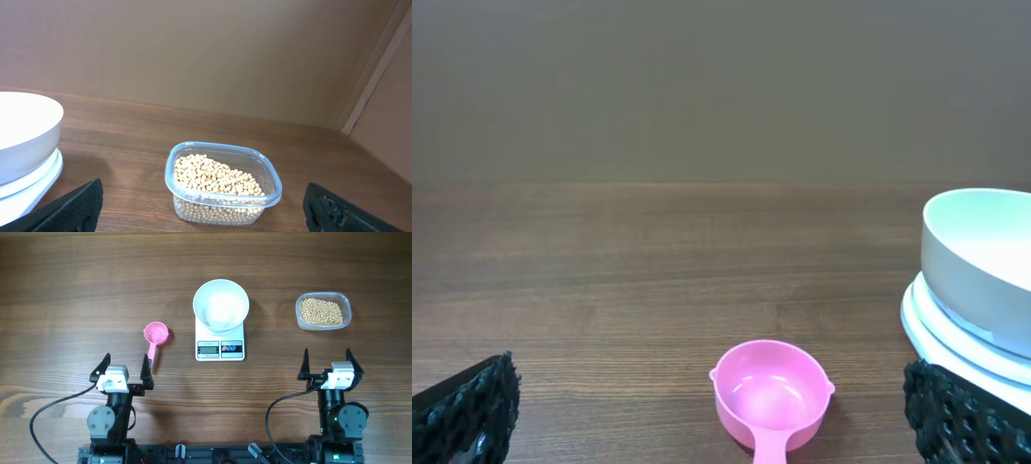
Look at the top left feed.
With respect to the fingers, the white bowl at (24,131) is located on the left.
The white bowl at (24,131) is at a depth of 0.32 m.
